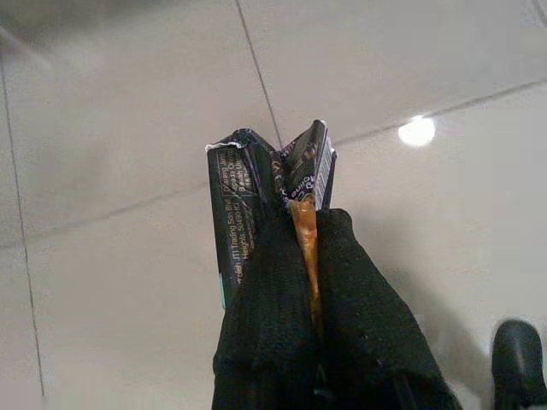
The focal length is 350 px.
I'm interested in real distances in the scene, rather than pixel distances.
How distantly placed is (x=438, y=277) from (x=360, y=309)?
1.938ft

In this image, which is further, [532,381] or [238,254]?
[532,381]

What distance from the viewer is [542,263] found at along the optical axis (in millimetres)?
563

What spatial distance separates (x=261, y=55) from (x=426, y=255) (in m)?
0.509

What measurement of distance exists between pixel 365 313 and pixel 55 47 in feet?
3.342

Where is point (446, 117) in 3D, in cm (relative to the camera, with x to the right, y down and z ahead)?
(31.4, -15.7, 62.9)

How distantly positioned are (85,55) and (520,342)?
105.1cm

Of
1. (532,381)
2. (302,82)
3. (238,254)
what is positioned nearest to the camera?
(238,254)

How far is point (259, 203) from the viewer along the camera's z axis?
107mm

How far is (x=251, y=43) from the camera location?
72.7cm

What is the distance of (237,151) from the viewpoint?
12.2 cm

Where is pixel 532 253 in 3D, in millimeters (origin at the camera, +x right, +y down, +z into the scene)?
(428, 83, 568)

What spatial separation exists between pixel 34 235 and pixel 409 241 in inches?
29.29

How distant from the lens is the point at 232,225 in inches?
4.11

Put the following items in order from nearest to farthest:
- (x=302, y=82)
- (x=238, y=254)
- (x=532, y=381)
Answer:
(x=238, y=254)
(x=532, y=381)
(x=302, y=82)

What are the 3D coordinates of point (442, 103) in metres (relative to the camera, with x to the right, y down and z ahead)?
(0.309, -0.184, 0.634)

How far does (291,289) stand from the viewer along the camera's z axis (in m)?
0.066

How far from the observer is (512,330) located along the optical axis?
0.546 m

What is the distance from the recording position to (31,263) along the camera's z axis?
703mm

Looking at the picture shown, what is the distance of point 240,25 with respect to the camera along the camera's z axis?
29.26 inches
